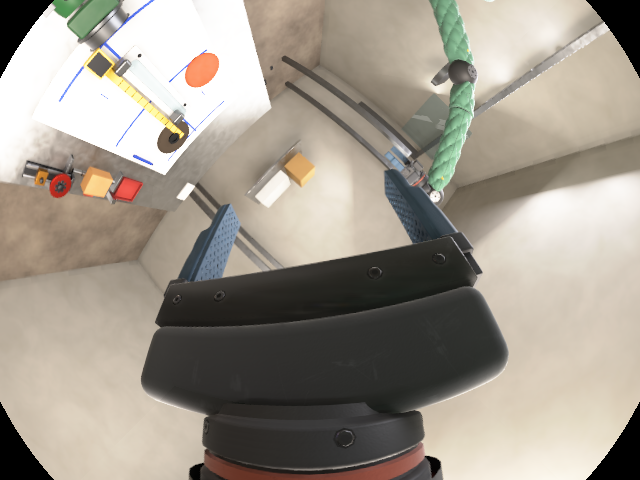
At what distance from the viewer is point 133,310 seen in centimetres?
170.0

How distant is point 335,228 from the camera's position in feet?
8.19

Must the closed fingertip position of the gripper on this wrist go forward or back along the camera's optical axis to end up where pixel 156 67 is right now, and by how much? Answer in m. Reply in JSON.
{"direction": "forward", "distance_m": 0.287}

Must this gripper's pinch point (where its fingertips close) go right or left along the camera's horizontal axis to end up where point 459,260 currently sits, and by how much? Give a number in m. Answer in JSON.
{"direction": "right", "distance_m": 0.052}

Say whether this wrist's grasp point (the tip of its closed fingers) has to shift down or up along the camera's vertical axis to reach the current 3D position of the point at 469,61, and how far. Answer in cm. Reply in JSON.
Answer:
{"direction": "up", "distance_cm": 58.9}

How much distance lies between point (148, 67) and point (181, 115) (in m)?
0.29

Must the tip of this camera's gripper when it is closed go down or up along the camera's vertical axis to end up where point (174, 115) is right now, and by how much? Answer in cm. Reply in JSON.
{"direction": "up", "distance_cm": 50.8}

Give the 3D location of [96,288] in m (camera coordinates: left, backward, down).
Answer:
(2.387, -1.373, 0.518)

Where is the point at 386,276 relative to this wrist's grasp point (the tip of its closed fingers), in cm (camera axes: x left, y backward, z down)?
(-2.8, 9.1, 4.1)

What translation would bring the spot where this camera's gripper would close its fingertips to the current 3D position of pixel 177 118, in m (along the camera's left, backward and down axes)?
(0.601, -0.531, -0.490)

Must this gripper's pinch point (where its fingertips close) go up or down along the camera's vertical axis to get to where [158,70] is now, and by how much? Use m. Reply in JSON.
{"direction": "up", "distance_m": 0.582}

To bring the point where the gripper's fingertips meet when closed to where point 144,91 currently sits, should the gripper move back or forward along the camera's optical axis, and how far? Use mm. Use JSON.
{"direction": "forward", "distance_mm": 319}

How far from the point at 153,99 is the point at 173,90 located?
0.10 meters

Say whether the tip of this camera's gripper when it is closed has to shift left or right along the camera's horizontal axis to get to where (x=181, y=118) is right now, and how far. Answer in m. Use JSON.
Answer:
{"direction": "left", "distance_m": 0.591}

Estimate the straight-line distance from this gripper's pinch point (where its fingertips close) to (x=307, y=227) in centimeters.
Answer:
233.5

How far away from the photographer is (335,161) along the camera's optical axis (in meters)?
2.48

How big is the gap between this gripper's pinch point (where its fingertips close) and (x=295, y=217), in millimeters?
2346

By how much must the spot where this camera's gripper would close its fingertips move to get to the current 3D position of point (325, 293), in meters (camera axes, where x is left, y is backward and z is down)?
(-0.011, 0.091, 0.045)

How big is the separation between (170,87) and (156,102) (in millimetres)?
82

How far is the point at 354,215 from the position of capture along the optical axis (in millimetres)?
2505
